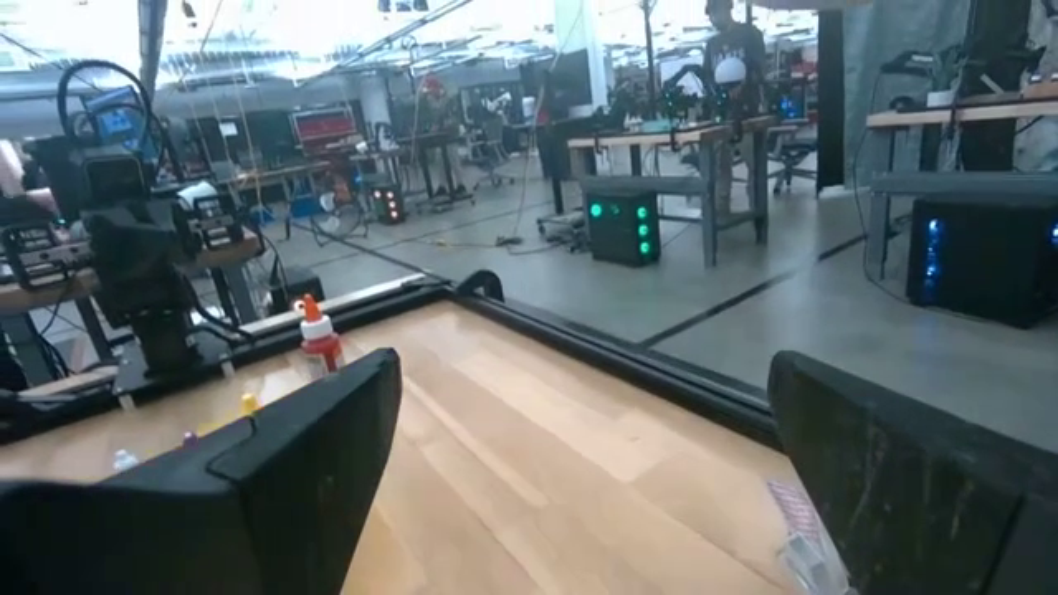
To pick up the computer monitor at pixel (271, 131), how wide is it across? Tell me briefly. Around 31.8 cm across.
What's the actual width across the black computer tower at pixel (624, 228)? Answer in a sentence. That'd be about 45.8 cm.
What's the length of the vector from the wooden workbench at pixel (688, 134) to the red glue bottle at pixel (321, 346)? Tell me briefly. Around 247.4 cm.
